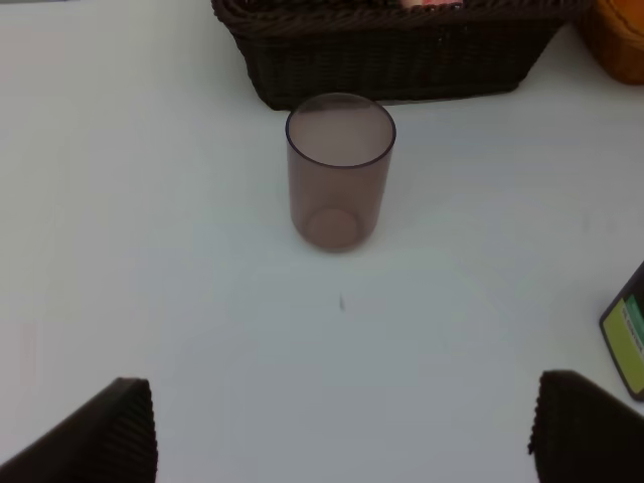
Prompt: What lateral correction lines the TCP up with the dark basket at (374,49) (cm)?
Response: Relative to the jaws, the side-to-side position of the dark basket at (374,49) is 4cm right.

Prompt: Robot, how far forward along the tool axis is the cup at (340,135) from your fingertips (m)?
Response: To be level with the cup at (340,135), the gripper must still advance 0.29m.

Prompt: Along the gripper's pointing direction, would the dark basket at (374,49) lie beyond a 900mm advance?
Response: no

